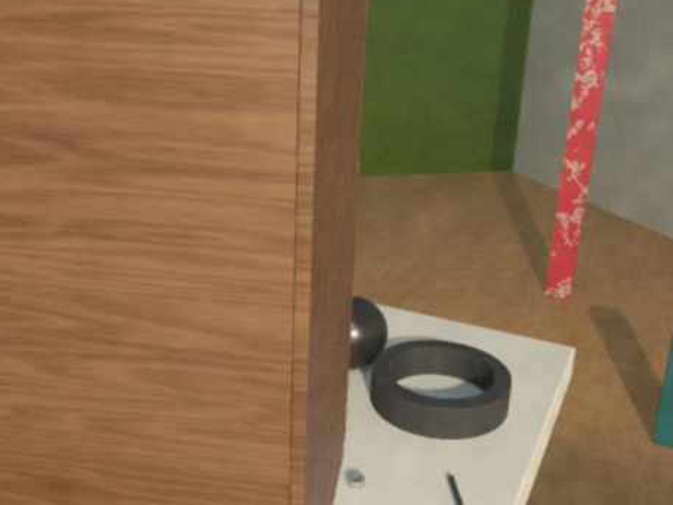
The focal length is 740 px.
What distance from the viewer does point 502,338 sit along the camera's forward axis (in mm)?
633

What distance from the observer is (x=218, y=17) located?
231 millimetres

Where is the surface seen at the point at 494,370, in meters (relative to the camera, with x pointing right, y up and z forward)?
(0.114, -0.085, 0.527)

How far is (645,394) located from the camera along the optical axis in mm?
1844

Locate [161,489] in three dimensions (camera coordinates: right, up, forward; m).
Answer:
(-0.069, -0.093, 0.294)

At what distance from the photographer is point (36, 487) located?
301mm

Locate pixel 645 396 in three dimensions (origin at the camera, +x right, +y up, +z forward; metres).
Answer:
(0.782, -0.363, 1.837)

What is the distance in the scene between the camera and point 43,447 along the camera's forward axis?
294mm

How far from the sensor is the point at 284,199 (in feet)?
0.813

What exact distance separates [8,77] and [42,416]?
0.128m

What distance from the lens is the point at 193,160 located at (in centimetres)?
24.8

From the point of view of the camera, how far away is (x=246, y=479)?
0.941 feet

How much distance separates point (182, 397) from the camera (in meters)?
0.279
